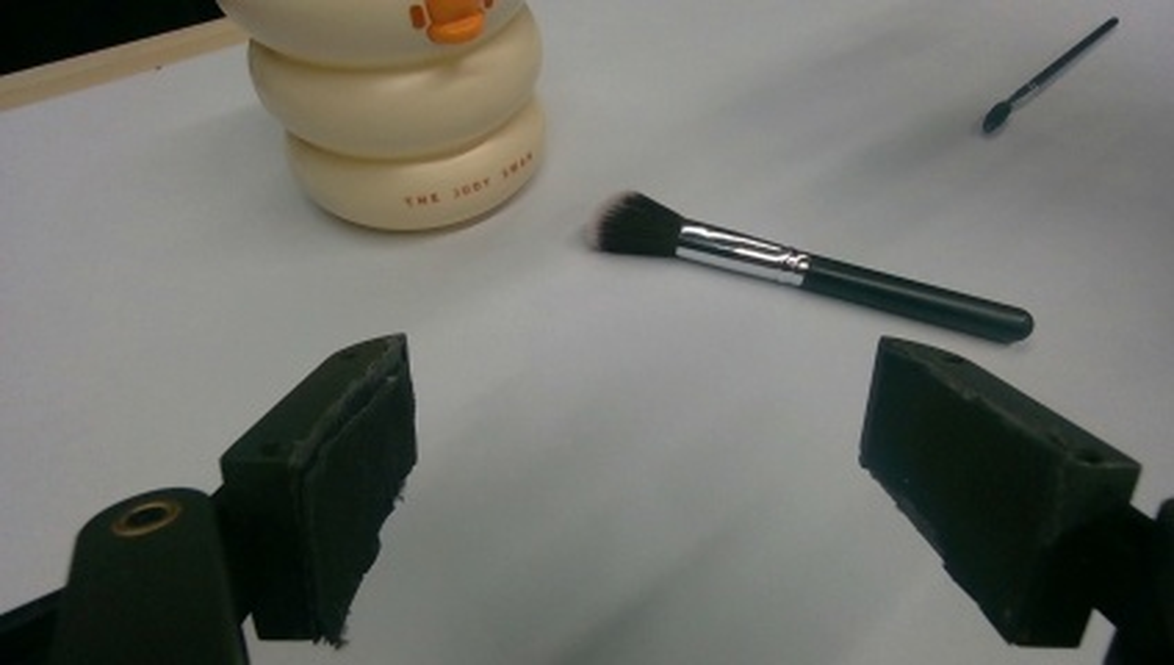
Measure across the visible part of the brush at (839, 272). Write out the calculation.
True span ≈ 14.9 cm
Endpoints: (598, 217), (1027, 315)
Span in pixels = √((1027 − 598)² + (315 − 217)²) = 440 px
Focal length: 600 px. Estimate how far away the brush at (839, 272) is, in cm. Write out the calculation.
Distance from the camera = focal length × true span / span in pixels = 600 × 14.9 / 440 = 20.3 cm
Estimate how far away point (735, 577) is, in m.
0.154
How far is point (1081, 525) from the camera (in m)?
0.065
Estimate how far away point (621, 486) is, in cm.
17.0
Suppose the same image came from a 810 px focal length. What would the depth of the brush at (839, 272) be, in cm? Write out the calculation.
Distance from the camera = focal length × true span / span in pixels = 810 × 14.9 / 440 = 27.4 cm
